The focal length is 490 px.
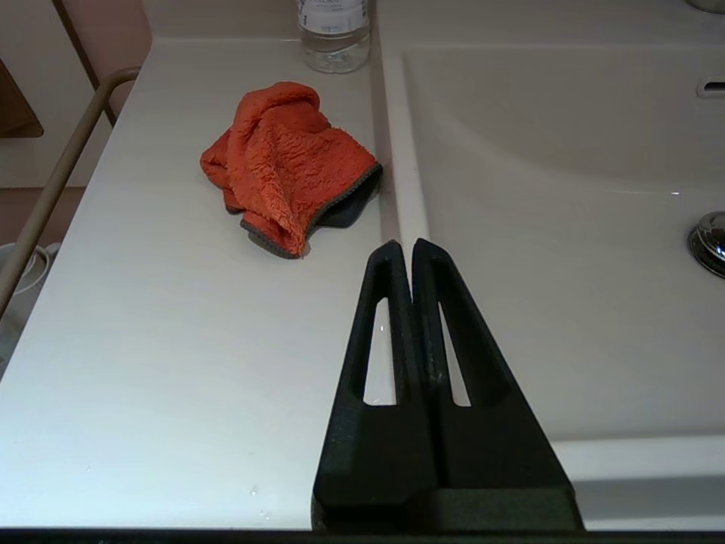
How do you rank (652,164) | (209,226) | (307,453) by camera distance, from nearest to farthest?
(307,453) → (209,226) → (652,164)

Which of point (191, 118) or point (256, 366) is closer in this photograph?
point (256, 366)

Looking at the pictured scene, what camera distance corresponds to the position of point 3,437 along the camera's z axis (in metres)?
0.254

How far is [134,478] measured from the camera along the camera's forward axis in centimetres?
24.1

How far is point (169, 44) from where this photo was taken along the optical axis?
511mm

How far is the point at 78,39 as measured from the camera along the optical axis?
0.536 metres

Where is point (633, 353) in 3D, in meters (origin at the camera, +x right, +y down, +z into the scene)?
(0.193, 0.058, 0.348)

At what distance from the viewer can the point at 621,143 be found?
448mm

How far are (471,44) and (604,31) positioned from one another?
117 mm

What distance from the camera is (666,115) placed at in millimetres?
435

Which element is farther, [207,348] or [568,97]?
[568,97]

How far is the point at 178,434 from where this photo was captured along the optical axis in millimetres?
255

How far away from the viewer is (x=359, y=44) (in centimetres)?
46.4

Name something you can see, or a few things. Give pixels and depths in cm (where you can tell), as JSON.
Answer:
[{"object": "rail", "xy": [8, 279]}, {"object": "orange-red towel", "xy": [288, 162], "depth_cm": 32.2}, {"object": "counter", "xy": [167, 355], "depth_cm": 28.5}, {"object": "sink basin", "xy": [597, 318], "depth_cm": 36.5}]

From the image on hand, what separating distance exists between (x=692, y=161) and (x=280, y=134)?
15.05 inches

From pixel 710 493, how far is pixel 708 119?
36.1 centimetres

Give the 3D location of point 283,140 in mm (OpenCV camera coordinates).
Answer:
(-50, -84, 319)

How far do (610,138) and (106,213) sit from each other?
0.425m
